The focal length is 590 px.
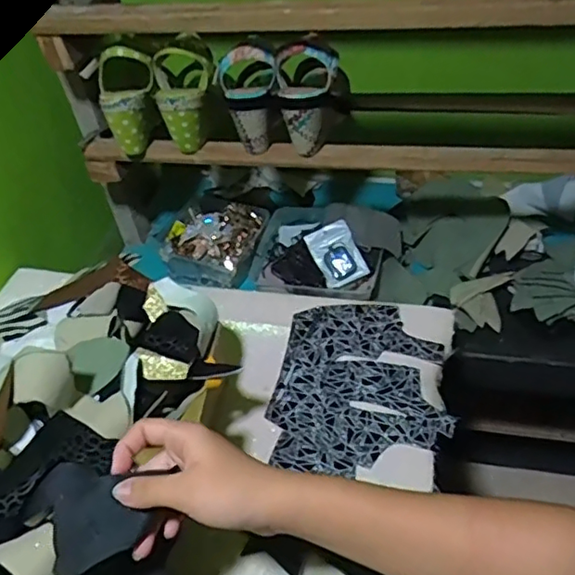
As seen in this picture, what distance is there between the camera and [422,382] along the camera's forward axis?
0.674m

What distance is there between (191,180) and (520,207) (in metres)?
0.623

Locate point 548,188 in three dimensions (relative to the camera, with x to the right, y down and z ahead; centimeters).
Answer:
(43.1, -16.3, 97.7)

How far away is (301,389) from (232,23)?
43.5cm

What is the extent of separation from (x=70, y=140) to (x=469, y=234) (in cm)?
63.6

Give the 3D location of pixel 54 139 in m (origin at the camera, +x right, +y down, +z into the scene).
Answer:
(-0.346, -0.219, 0.876)

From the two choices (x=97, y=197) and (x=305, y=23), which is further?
(x=97, y=197)

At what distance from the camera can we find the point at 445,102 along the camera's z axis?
0.874 meters

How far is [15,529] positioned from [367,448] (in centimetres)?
34.1

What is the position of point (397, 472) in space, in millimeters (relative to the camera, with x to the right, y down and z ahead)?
(113, 191, 609)

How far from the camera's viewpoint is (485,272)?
0.933 m

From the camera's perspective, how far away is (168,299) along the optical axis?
61.8cm

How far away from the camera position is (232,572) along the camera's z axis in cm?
54.7

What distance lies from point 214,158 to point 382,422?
0.424m

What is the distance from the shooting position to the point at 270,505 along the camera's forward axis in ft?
1.196

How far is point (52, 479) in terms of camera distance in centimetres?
44.3

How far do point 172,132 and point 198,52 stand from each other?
0.108m

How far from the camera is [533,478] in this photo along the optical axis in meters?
1.355

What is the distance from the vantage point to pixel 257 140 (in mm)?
804

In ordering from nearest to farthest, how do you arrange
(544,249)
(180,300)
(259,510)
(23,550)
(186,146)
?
1. (259,510)
2. (23,550)
3. (180,300)
4. (186,146)
5. (544,249)

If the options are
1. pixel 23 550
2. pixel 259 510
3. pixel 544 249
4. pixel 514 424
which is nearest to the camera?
pixel 259 510

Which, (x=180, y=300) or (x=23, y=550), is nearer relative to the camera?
(x=23, y=550)

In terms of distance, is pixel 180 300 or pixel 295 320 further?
pixel 295 320
